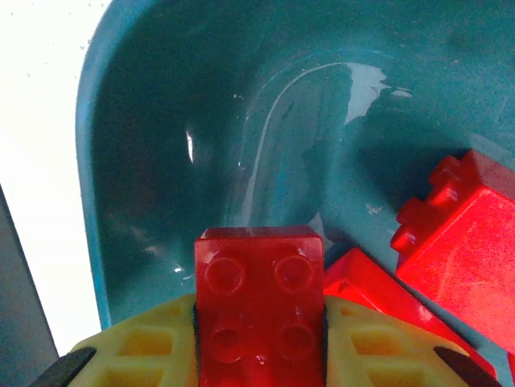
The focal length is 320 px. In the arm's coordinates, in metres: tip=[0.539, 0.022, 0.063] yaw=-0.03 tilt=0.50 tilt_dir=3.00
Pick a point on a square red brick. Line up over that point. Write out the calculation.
Square red brick: at (259, 281)
Where the gripper would land: (263, 313)
Error right in the image: about 0.002 m
Error up in the image: about 0.018 m
Image right, in the arm's axes = (cos(yaw), sin(yaw)) = (cos(-0.03), sin(-0.03)) = (1.000, -0.030)
Image up, in the arm's axes = (-sin(yaw), cos(yaw)) = (0.030, 1.000)
Move = error right * image right + error up * image up = 0.002 * (1.000, -0.030) + 0.018 * (0.030, 1.000) = (0.003, 0.018) m
Target = tip + move = (0.539, 0.022) + (0.003, 0.018) = (0.542, 0.040) m
Distance to move = sqrt(0.003^2 + 0.018^2) = 0.018 m
Lined up already (within 0.02 m)? 0.018 < 0.02, so yes
